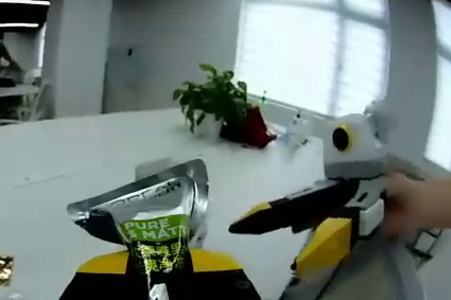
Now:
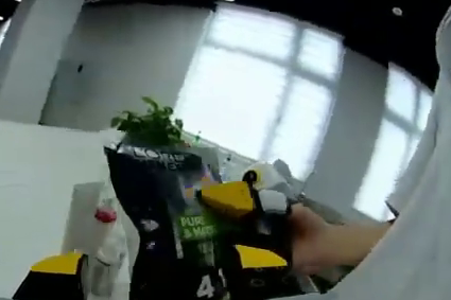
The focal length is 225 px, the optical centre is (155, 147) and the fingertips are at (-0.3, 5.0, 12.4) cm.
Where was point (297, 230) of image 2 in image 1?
[392, 193]
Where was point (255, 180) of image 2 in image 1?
[346, 139]
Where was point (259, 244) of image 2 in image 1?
[351, 214]
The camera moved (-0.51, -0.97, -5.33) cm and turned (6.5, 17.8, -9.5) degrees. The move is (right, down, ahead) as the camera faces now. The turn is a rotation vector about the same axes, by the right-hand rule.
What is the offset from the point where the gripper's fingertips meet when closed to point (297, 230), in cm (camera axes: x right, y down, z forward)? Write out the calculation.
Match in image 1: (392, 193)
Lens distortion: too large to triangulate
Estimated depth ≈ 21.1 cm
Right of the camera ≈ 16.6 cm
Down from the camera ≈ 9.8 cm
Offset = (right, down, depth) - fingertips = (16.6, 9.8, 21.1) - (-0.3, 5.0, 12.4) = (16.9, 4.8, 8.7) cm
Between the fingers? no
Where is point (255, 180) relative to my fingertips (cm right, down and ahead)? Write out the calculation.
Match in image 1: (346, 139)
Lens distortion: too large to triangulate
Estimated depth ≈ 26.5 cm
Right of the camera ≈ 12.7 cm
Down from the camera ≈ 4.3 cm
Offset = (right, down, depth) - fingertips = (12.7, 4.3, 26.5) - (-0.3, 5.0, 12.4) = (13.0, -0.7, 14.1) cm
Between the fingers? no
